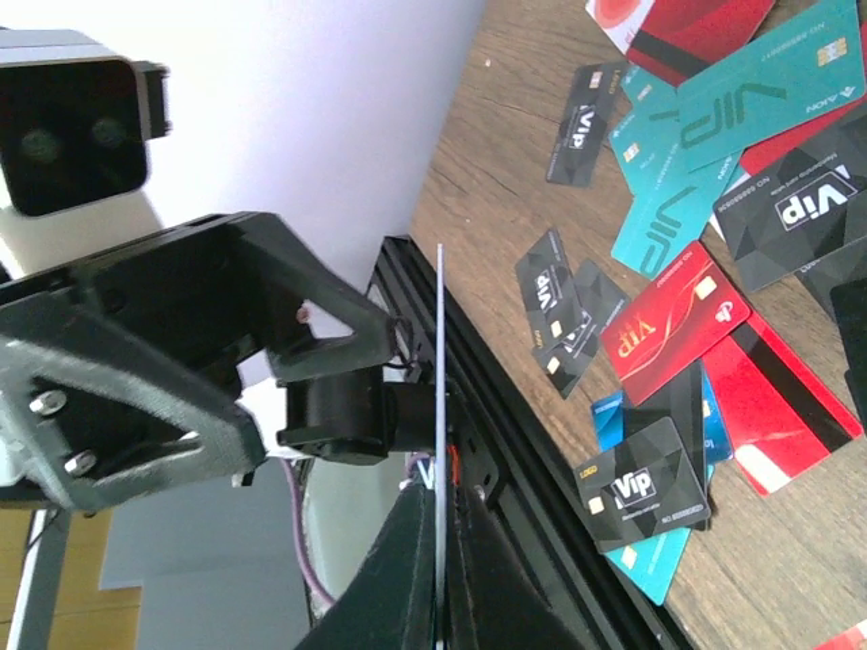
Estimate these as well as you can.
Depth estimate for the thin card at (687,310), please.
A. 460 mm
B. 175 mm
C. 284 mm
C
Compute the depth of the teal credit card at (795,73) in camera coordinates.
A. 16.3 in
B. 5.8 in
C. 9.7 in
C
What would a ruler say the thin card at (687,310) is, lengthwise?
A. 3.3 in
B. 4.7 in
A
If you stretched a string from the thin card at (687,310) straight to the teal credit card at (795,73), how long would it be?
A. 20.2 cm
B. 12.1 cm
B
